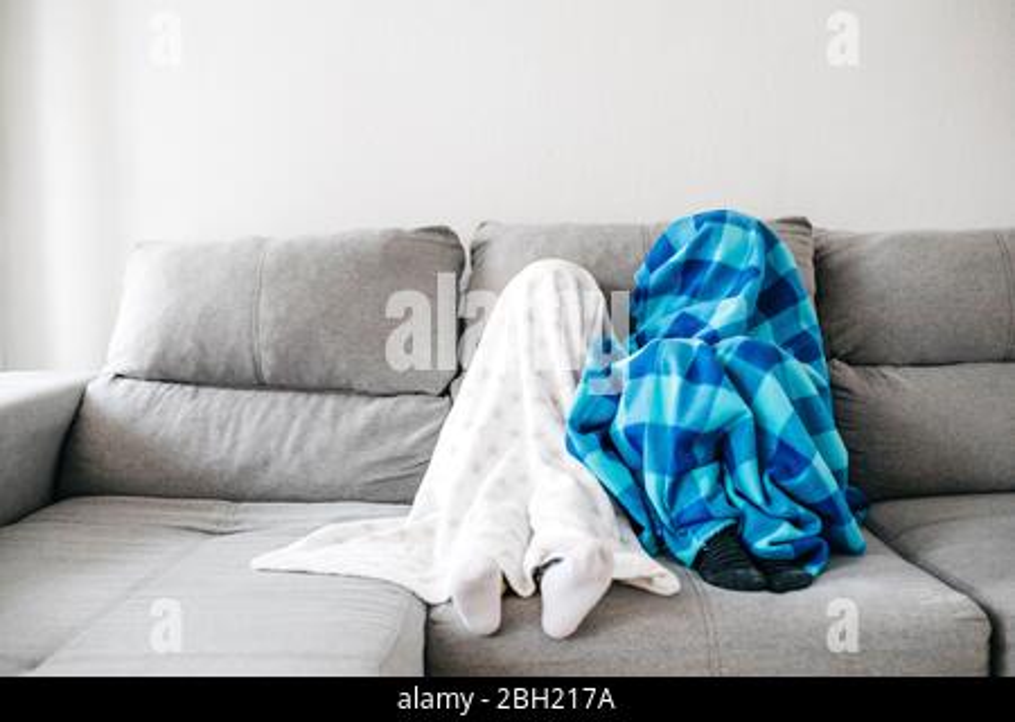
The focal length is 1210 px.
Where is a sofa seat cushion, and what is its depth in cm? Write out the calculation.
Pixel: (743, 630)
Opposite edges: (427, 648), (982, 617)
Size in the image = √((982 - 427)² + (648 - 617)²) = 556 px
True size ≈ 71.6 cm
Distance from the camera = focal length · true size / size in the image = 1210 · 71.6 / 556 = 155.8 cm
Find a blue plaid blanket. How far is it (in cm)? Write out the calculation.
Pixel: (720, 400)
Opposite edges: (680, 219), (756, 553)
Size in the image = √((756 - 680)² + (553 - 219)²) = 343 px
True size ≈ 50.1 cm
Distance from the camera = focal length · true size / size in the image = 1210 · 50.1 / 343 = 176.7 cm
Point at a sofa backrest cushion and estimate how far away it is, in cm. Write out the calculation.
Pixel: (271, 373)
Opposite edges: (68, 436), (452, 319)
Size in the image = √((452 - 68)² + (436 - 319)²) = 401 px
True size ≈ 68.9 cm
Distance from the camera = focal length · true size / size in the image = 1210 · 68.9 / 401 = 207.9 cm
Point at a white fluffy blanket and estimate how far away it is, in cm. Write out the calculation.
Pixel: (499, 461)
Opposite edges: (409, 587), (603, 298)
Size in the image = √((603 - 409)² + (587 - 298)²) = 348 px
True size ≈ 52.6 cm
Distance from the camera = focal length · true size / size in the image = 1210 · 52.6 / 348 = 182.9 cm
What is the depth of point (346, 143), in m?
2.385
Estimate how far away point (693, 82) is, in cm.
236.0
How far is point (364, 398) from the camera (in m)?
2.096
